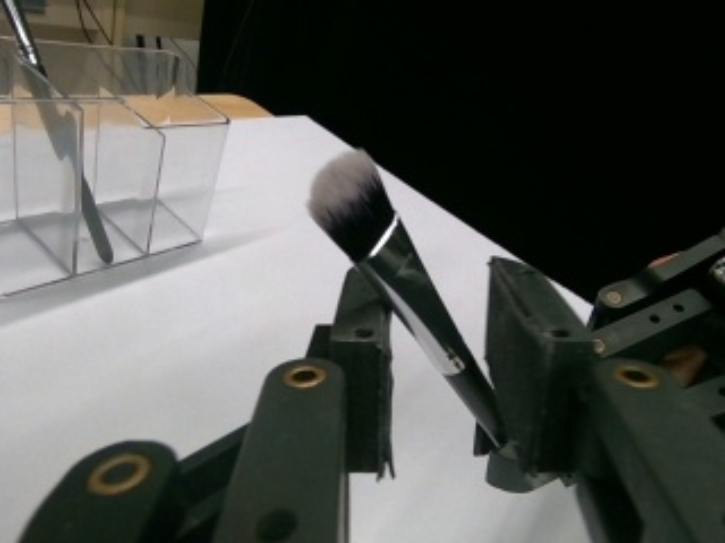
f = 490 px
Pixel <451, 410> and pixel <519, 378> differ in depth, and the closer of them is pixel <519, 378>.
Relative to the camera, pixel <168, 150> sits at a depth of 26.0 cm.
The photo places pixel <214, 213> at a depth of 35.9 cm.
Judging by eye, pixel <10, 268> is 23.5 cm from the camera.
